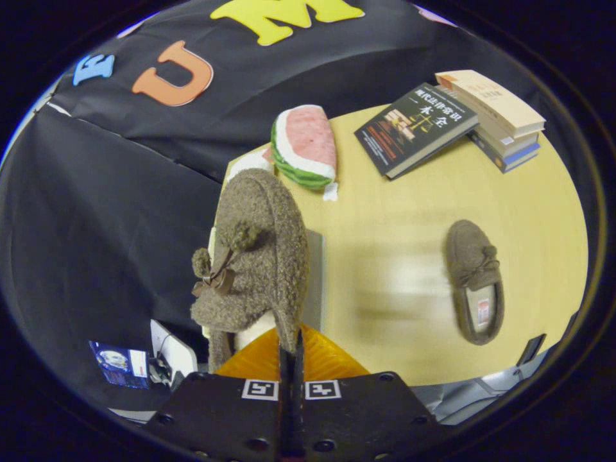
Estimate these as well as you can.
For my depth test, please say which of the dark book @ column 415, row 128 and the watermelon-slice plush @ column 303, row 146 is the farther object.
The watermelon-slice plush is further away.

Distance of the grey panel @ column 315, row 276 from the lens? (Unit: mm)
I'd estimate 407 millimeters.

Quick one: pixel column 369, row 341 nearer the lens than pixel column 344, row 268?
Yes.

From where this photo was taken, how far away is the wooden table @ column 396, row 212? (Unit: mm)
399 millimeters or so.

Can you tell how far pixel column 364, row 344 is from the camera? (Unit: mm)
334 millimeters, roughly.

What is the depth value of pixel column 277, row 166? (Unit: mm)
It's 481 millimeters away.

